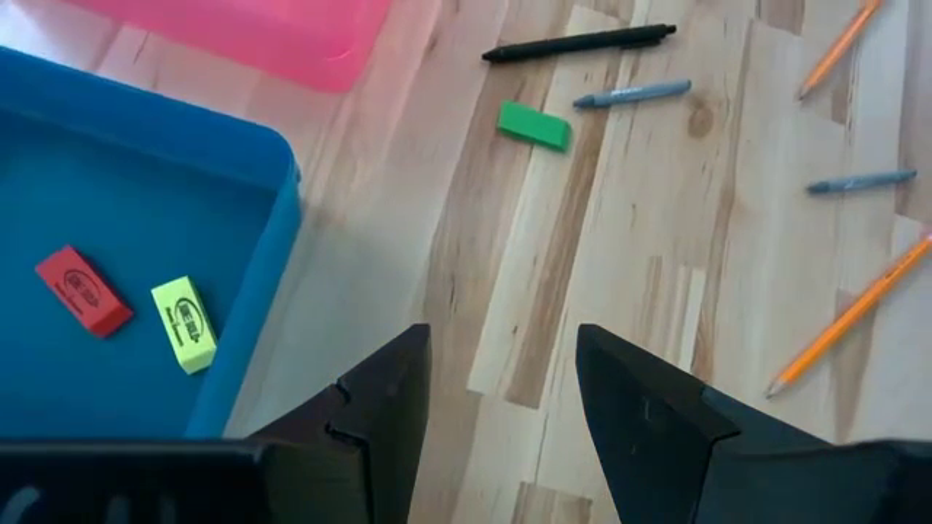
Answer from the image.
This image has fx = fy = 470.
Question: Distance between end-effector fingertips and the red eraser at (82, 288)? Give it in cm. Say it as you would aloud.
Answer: twenty-five centimetres

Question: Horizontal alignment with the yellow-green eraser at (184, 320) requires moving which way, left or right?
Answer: left

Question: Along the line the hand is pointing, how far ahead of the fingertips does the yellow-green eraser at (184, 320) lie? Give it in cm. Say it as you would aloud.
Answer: thirteen centimetres

